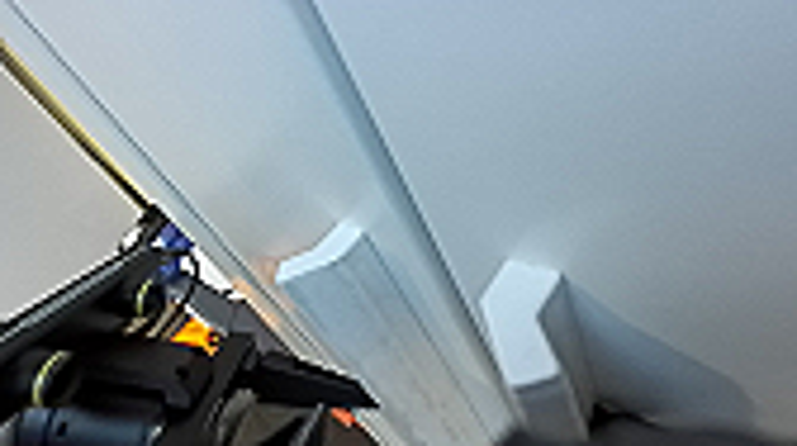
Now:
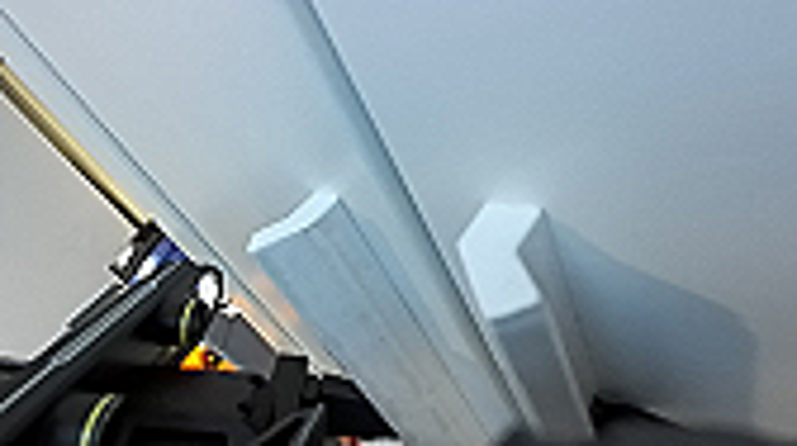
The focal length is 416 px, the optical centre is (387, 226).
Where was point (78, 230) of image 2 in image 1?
[82, 207]
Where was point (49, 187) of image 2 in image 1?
[53, 164]
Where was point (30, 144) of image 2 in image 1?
[32, 117]
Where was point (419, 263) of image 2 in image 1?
[445, 301]
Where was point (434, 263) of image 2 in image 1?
[458, 301]
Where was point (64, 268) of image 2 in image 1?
[68, 244]
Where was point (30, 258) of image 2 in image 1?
[35, 234]
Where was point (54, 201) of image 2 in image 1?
[58, 178]
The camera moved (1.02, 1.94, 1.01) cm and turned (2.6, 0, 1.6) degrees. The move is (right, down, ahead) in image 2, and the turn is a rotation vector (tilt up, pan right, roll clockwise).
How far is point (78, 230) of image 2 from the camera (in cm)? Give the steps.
In image 1: (82, 207)
Lens distortion: small
With the camera's turn undone = (82, 207) rotated by (-2.6, 0, -1.6) degrees = (82, 234)
Parallax in x = 82 - 78 = 4 px, too small to triangulate
Depth by eye ~ 173.6 cm
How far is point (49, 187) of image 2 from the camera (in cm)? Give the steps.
In image 1: (53, 164)
Lens distortion: small
With the camera's turn undone = (53, 164) rotated by (-2.6, 0, -1.6) degrees = (53, 192)
Parallax in y = 192 - 187 = 5 px, too small to triangulate
Depth by eye ~ 167.3 cm
